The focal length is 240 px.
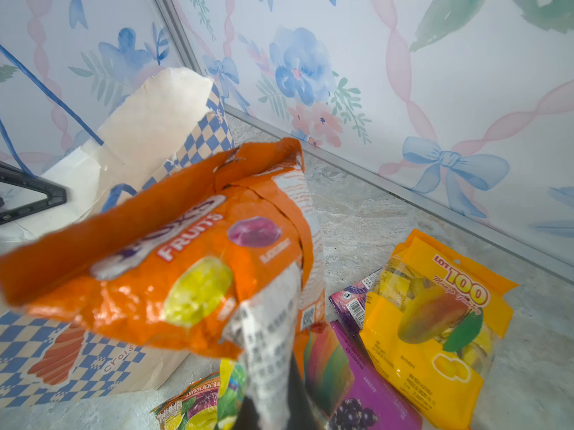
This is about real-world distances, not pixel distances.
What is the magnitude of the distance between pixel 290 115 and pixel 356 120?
177mm

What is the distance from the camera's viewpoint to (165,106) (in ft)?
0.80

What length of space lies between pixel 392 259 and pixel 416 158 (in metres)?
0.21

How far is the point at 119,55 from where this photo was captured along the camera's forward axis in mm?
566

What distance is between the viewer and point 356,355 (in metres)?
0.29

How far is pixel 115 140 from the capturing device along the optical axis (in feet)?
0.81

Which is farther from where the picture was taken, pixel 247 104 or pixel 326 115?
pixel 247 104

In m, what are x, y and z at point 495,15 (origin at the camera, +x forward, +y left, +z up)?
(0.264, -0.215, 0.194)

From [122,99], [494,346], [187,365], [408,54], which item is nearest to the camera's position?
[494,346]

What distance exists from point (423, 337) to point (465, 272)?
96 mm

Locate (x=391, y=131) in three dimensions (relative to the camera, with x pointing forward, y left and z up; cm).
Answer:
(43.3, -18.0, 13.7)

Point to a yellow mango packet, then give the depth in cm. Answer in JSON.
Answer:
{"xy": [432, 316], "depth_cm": 28.5}

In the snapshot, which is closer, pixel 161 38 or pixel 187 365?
pixel 187 365

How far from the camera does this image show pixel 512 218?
395mm

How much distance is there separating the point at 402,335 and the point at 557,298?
0.816 ft

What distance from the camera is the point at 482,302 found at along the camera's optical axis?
0.29 metres

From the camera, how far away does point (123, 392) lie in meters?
0.29

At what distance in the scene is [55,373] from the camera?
202mm
